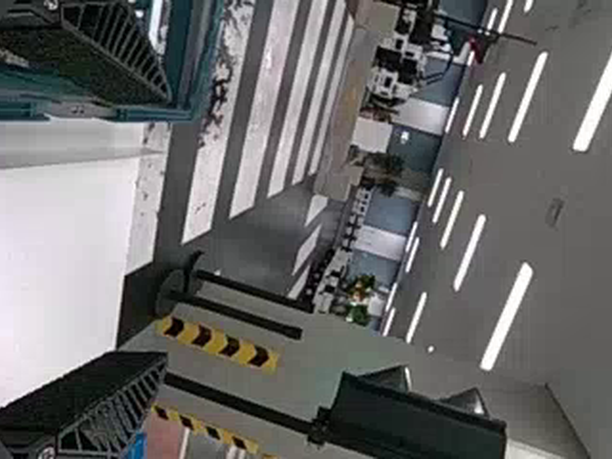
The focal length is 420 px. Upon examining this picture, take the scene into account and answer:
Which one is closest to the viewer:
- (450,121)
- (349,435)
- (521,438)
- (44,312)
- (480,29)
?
(44,312)

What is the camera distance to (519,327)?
3.764 meters

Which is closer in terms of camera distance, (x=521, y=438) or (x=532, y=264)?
(x=521, y=438)

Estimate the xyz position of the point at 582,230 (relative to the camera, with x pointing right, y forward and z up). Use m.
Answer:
(2.191, 3.156, -0.007)

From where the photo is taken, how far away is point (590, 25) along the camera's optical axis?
4297 mm

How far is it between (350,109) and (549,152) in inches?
140.79

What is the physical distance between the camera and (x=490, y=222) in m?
5.749

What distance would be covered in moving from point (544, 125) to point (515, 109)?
1667mm

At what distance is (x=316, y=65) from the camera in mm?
4506

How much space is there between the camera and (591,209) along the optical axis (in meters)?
3.104

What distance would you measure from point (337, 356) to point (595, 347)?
5.483 feet

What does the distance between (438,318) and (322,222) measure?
325.8 centimetres

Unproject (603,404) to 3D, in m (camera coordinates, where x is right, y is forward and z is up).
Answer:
(1.748, 2.331, -1.031)

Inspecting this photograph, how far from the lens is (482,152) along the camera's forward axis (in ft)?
24.920

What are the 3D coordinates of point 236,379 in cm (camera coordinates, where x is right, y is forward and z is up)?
(-43.4, 263.1, -94.5)

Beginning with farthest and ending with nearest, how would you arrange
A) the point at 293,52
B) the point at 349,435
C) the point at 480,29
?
the point at 480,29 → the point at 293,52 → the point at 349,435

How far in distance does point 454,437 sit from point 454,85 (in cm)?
1414.2

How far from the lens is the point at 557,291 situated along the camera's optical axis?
10.740 ft

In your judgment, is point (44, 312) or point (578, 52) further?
point (578, 52)

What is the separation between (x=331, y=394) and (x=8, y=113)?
8.321ft

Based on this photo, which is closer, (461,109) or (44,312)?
(44,312)

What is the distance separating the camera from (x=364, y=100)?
9232mm

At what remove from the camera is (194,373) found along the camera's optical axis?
2.686 meters
